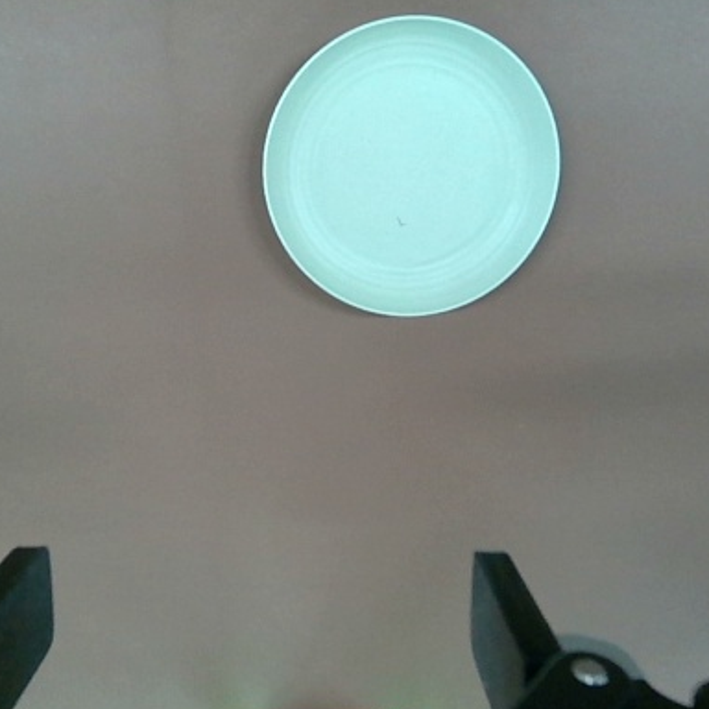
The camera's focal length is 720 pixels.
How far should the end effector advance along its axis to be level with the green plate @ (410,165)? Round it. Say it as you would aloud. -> sixteen inches
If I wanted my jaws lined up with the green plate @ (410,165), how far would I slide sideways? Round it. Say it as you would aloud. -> right: three inches
